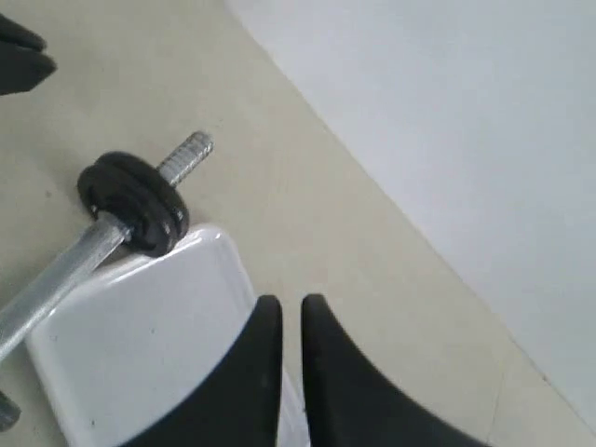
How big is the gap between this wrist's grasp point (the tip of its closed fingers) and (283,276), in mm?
395

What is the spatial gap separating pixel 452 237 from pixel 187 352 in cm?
38.2

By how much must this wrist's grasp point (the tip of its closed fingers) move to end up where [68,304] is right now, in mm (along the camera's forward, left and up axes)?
(256, 184, -50)

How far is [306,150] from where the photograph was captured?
1.876ft

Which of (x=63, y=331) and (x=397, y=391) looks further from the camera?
(x=63, y=331)

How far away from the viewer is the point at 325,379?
79mm

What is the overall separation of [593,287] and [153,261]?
20.15 inches

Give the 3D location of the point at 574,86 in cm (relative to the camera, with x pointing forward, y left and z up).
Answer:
(39.7, -23.8, 10.1)

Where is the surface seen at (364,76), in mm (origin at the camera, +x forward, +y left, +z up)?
(502, -75, 139)

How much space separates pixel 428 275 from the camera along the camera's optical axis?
662 millimetres

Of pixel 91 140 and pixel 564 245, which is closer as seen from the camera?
pixel 91 140

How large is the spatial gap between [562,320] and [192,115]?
0.562 meters

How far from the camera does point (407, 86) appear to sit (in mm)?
482

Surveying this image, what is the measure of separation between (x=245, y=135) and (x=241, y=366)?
45.2 cm

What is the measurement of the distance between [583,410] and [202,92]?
0.787 metres

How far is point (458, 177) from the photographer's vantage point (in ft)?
1.770

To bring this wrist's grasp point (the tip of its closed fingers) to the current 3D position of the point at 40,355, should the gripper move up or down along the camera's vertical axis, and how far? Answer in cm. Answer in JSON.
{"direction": "down", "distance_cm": 8.5}

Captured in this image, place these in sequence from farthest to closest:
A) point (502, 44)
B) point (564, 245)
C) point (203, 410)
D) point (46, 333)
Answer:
point (564, 245) → point (502, 44) → point (46, 333) → point (203, 410)

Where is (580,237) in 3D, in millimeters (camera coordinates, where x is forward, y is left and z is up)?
(514, -315, -38)

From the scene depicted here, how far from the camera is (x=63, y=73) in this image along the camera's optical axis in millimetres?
414

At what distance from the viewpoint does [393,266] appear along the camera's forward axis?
2.037 ft

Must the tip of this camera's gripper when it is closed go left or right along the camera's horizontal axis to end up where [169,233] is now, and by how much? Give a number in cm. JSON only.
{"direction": "left", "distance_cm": 9.9}

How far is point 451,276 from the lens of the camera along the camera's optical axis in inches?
27.23

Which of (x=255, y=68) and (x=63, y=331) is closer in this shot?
(x=63, y=331)

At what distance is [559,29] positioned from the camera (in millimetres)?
370

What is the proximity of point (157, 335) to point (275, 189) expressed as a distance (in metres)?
0.204

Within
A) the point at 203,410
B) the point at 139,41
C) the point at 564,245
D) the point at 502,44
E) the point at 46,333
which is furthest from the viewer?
the point at 564,245
